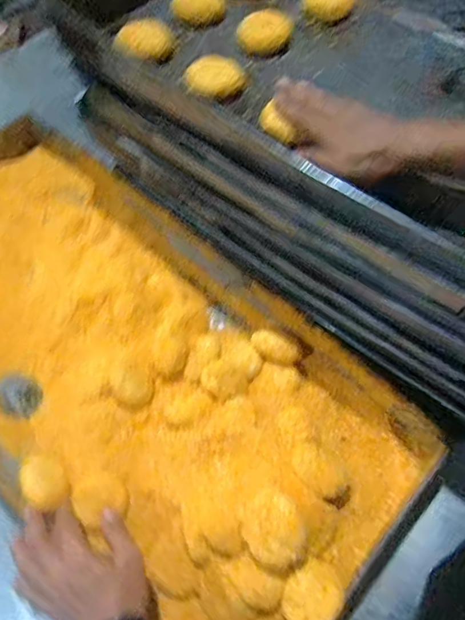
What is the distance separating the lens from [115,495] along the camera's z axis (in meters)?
0.488

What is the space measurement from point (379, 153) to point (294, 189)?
3.27 inches

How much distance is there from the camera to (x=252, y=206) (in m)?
0.472

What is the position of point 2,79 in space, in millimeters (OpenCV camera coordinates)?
(-449, -450, 852)

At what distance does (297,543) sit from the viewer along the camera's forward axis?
399 mm

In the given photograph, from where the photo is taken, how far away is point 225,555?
0.421m

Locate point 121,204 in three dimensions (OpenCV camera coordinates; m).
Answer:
(-0.172, -0.164, 0.677)

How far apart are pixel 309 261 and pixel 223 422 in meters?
0.200

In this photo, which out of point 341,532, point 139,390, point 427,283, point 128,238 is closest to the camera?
point 427,283

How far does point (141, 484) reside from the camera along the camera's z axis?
490mm

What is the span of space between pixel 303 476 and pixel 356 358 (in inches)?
6.62

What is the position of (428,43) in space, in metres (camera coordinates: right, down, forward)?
(0.244, -0.332, 0.544)

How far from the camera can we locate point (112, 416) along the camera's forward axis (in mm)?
520

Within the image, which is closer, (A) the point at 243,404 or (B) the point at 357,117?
(B) the point at 357,117

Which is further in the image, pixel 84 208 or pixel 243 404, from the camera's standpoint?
pixel 84 208

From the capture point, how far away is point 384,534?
1.506 ft

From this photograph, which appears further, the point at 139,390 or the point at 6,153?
the point at 6,153

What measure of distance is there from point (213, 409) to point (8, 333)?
1.043 feet

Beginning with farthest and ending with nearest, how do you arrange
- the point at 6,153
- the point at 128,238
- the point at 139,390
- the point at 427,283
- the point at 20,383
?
the point at 6,153, the point at 128,238, the point at 20,383, the point at 139,390, the point at 427,283

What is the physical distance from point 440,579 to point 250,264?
0.409 m

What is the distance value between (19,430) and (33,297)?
7.63 inches

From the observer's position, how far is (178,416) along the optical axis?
507 millimetres

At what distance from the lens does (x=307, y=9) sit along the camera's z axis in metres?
0.579
